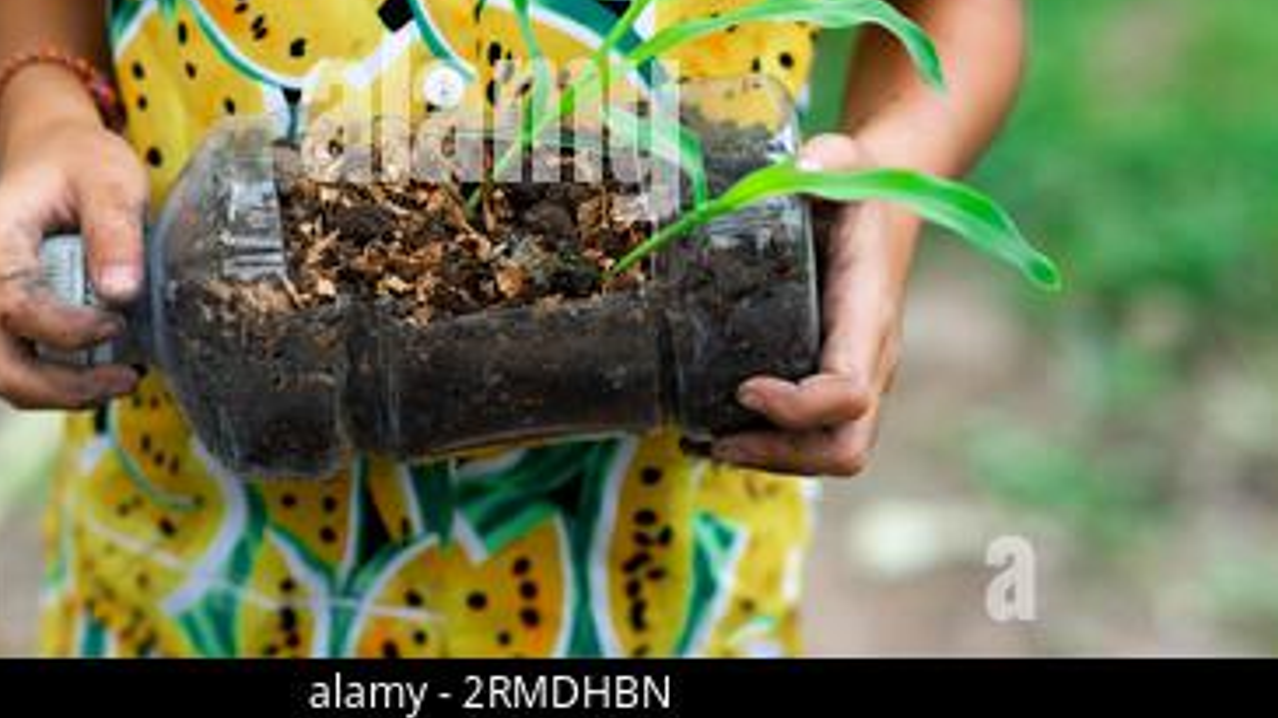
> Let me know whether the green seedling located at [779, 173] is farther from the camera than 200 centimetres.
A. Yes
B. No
B. No
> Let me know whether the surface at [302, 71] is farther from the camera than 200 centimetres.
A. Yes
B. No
B. No
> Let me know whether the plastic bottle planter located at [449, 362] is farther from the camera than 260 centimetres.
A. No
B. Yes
A. No
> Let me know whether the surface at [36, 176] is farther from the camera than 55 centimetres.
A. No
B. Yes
B. Yes
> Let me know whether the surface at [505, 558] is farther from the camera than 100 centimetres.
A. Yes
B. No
A. Yes
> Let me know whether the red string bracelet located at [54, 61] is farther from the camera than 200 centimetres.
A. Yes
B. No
B. No
